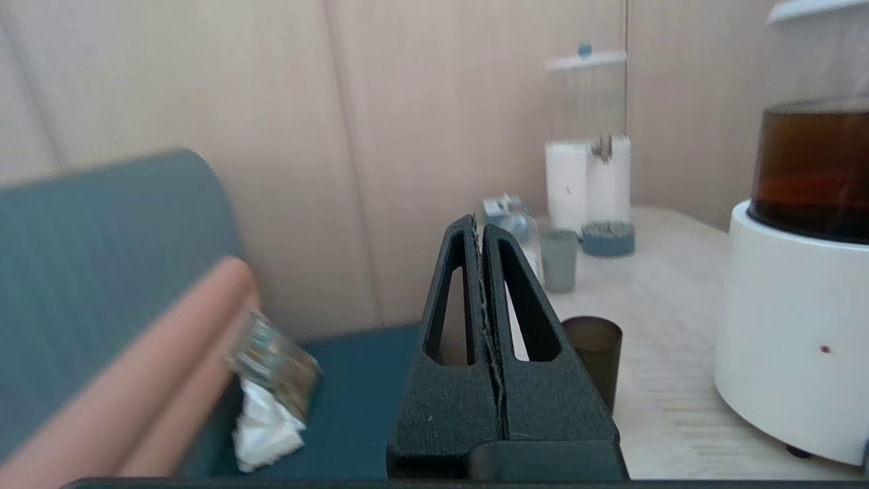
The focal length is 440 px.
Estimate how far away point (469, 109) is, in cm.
131.1
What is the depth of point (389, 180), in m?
1.353
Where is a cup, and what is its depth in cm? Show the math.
Pixel: (559, 242)
Endpoints: (559, 229), (559, 293)
Size in pixels = 293 − 229 = 64 px
Physical size ≈ 12.8 cm
Depth = focal length × physical size / size in pixels = 440 × 12.8 / 64 = 88.0 cm
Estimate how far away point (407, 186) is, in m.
1.364
